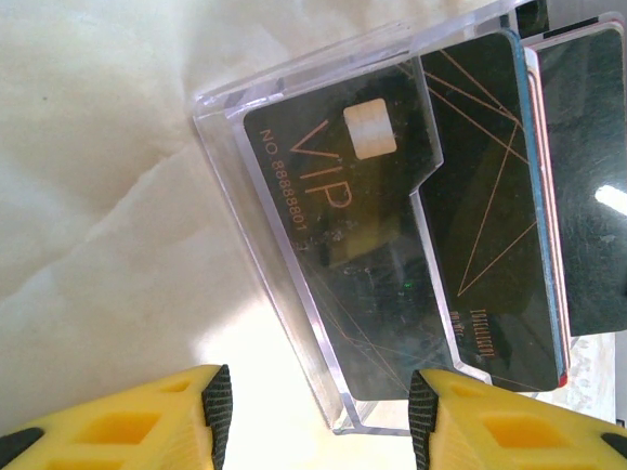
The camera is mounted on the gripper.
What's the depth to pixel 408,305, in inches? The depth is 3.9 inches.
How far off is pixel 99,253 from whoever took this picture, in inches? Maybe 3.2 inches.
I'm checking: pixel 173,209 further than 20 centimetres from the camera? No.
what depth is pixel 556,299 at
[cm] The camera is 9.3 centimetres from pixel 556,299.
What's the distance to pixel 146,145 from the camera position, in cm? 8.7 centimetres.
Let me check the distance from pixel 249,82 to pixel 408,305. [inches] Best guess: 2.6 inches.
